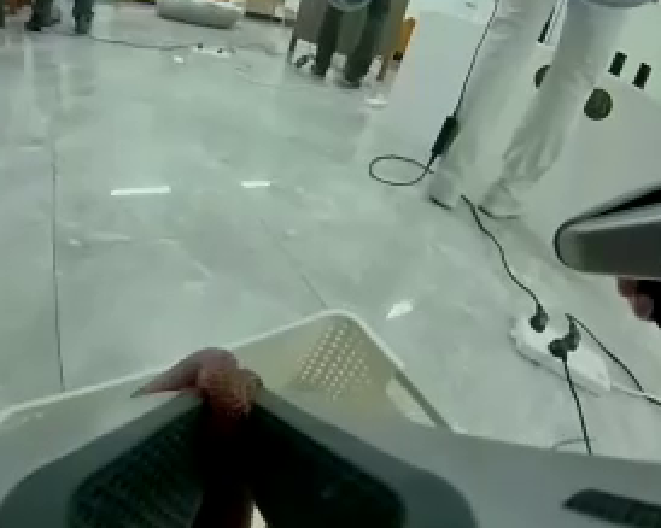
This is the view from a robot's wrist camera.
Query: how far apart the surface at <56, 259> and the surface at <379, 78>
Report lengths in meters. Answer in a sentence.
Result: Taking depth into account, the surface at <56, 259> and the surface at <379, 78> are 3.060 meters apart.
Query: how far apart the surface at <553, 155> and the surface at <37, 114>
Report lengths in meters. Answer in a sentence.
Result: Taking depth into account, the surface at <553, 155> and the surface at <37, 114> are 1.569 meters apart.
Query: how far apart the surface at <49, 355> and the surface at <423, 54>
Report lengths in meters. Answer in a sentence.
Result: Taking depth into account, the surface at <49, 355> and the surface at <423, 54> are 1.826 meters apart.
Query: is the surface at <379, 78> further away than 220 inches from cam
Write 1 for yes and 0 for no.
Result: 0
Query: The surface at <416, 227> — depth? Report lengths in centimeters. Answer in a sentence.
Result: In this image, the depth of the surface at <416, 227> is roughly 95.8 centimeters.
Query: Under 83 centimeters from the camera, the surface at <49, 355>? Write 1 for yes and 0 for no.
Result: 1
